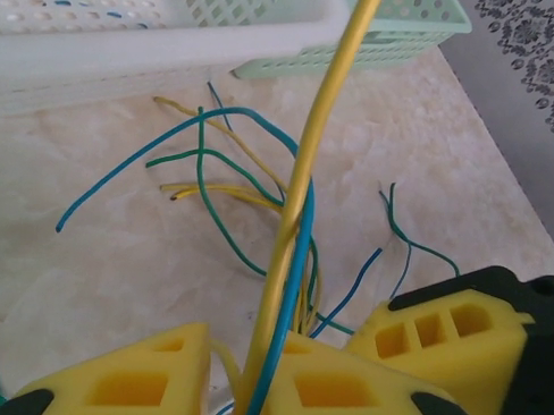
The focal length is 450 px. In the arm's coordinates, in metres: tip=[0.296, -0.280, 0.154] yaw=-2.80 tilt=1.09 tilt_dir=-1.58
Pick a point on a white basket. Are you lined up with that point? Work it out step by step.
White basket: at (13, 9)
Spot straight below the gripper: (58, 393)
Error right in the picture ~ -0.067 m
Error up in the picture ~ 0.196 m
Picture right, in the arm's axes = (cos(yaw), sin(yaw)) = (cos(-2.80), sin(-2.80)) = (-0.942, -0.335)
Picture up, in the arm's axes = (-sin(yaw), cos(yaw)) = (0.335, -0.942)
Move = error right * picture right + error up * picture up = -0.067 * (-0.942, -0.335) + 0.196 * (0.335, -0.942) = (0.129, -0.162) m
Goal = tip + move = (0.296, -0.280) + (0.129, -0.162) = (0.425, -0.442) m
Length of the move = sqrt(0.129**2 + (-0.162)**2) = 0.207 m
Lined up (within 0.02 m)? 0.207 >= 0.02, so no
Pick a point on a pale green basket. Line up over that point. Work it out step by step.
Pale green basket: at (396, 40)
Spot straight below the gripper: (58, 393)
Error right in the picture ~ 0.203 m
Error up in the picture ~ 0.274 m
Picture right, in the arm's axes = (cos(yaw), sin(yaw)) = (cos(-2.80), sin(-2.80)) = (-0.942, -0.335)
Picture up, in the arm's axes = (-sin(yaw), cos(yaw)) = (0.335, -0.942)
Move = error right * picture right + error up * picture up = 0.203 * (-0.942, -0.335) + 0.274 * (0.335, -0.942) = (-0.099, -0.326) m
Goal = tip + move = (0.296, -0.280) + (-0.099, -0.326) = (0.197, -0.606) m
Length of the move = sqrt((-0.099)**2 + (-0.326)**2) = 0.341 m
Already lined up (within 0.02 m)? 0.341 >= 0.02, so no
